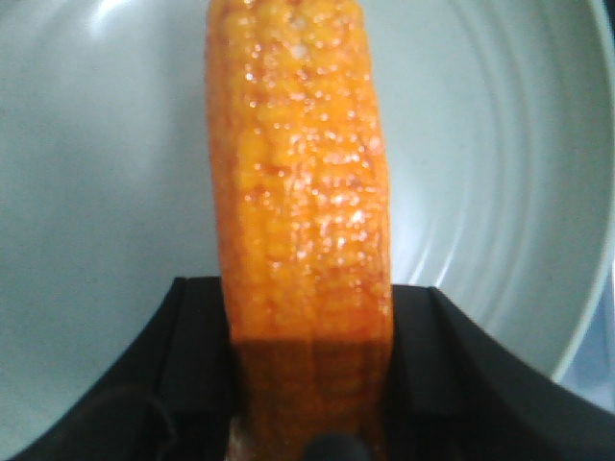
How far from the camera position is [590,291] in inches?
5.01

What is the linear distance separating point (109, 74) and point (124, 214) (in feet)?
0.12

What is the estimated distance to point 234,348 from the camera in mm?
88

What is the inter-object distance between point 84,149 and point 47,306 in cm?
4.3

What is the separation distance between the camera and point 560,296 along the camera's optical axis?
131 millimetres

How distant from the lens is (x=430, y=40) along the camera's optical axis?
5.29 inches

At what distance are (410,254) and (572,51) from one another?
6.9 cm

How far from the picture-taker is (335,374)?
0.09 metres

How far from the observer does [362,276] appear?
8.7cm

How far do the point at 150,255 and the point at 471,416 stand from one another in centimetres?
8.9

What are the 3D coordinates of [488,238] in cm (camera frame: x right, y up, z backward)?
(5.4, -0.9, -14.1)

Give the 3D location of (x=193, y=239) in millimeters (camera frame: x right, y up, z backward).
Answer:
(-32, -9, -131)

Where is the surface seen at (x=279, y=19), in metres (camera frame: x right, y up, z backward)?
(-0.005, 0.033, -0.083)

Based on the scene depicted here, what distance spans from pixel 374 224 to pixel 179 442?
0.161ft

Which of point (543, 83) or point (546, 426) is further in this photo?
point (543, 83)

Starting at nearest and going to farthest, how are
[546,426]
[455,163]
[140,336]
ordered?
[546,426] → [140,336] → [455,163]

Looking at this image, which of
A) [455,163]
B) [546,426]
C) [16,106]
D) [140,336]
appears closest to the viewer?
[546,426]

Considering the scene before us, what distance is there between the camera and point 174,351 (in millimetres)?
87

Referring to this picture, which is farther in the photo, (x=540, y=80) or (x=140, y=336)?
(x=540, y=80)

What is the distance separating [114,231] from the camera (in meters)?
0.13

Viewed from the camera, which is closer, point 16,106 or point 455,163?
point 16,106

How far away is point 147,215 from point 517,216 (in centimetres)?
10.5

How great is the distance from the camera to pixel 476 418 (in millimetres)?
77
